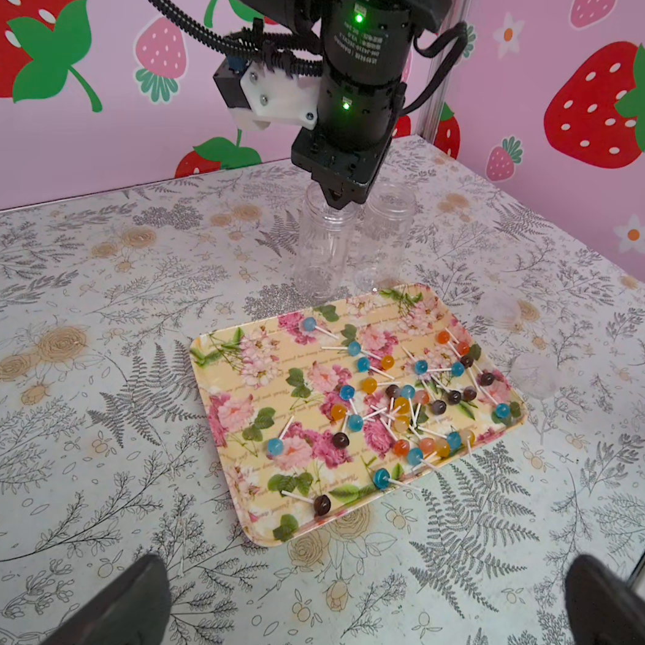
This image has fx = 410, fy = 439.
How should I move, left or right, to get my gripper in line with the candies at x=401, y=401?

right

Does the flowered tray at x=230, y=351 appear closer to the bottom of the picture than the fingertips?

no

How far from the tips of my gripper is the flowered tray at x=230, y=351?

34.8 centimeters

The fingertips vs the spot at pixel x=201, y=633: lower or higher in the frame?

higher

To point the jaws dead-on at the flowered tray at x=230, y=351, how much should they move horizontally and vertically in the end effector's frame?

left: 14.0 centimeters; down: 11.1 centimeters

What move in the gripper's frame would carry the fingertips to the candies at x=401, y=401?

right: 2.9 centimeters; down: 14.4 centimeters; forward: 26.4 centimeters

